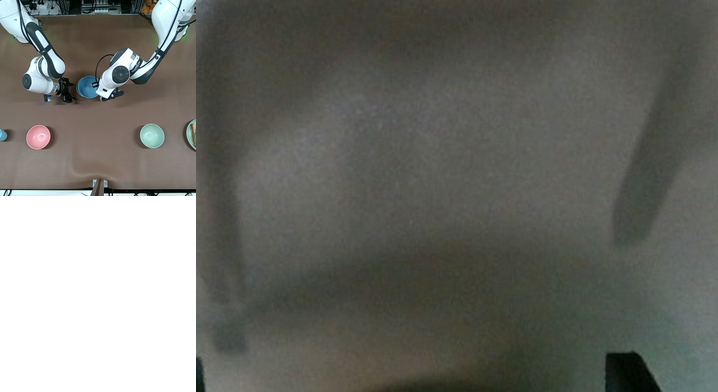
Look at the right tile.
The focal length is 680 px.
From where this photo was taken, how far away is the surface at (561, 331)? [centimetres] 18.2 centimetres.
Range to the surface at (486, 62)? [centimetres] 12.4 centimetres.
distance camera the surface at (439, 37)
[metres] 0.119 metres.
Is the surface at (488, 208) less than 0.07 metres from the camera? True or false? False.
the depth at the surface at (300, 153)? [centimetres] 13.3 centimetres.
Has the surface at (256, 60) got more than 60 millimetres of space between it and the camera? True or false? True.
